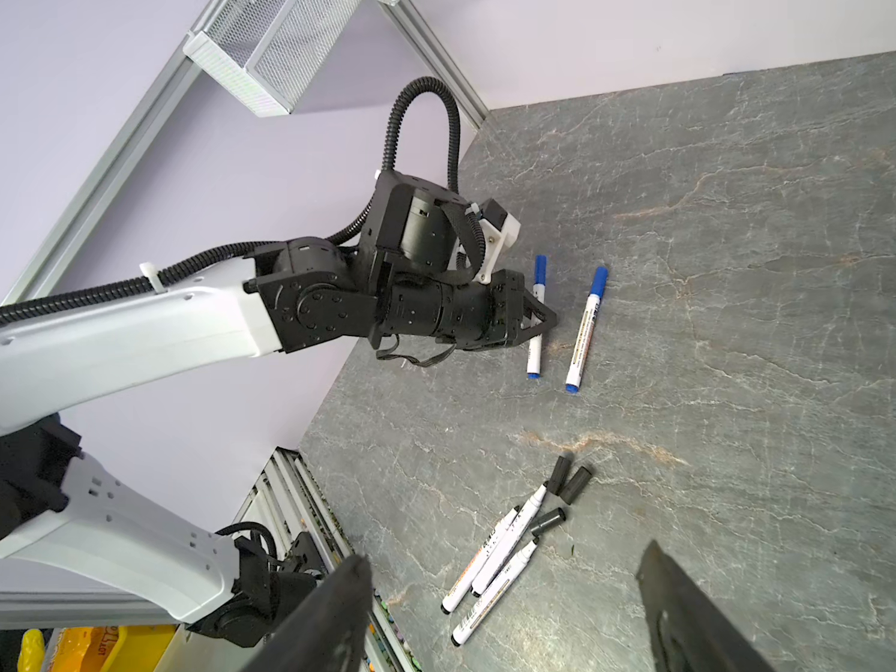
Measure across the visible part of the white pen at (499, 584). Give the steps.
Actual size ≈ 12.7 cm
Endpoints: (452, 644), (537, 538)
Apparent size = sqrt((537 - 452)^2 + (644 - 538)^2) = 136 px
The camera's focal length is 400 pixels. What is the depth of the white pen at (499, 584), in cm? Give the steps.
Depth = focal length * actual size / apparent size = 400 * 12.7 / 136 = 37.4 cm
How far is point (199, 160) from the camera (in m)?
0.568
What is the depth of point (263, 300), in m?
0.272
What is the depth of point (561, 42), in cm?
57.5
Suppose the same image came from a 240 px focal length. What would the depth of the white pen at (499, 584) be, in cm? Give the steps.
Depth = focal length * actual size / apparent size = 240 * 12.7 / 136 = 22.4 cm
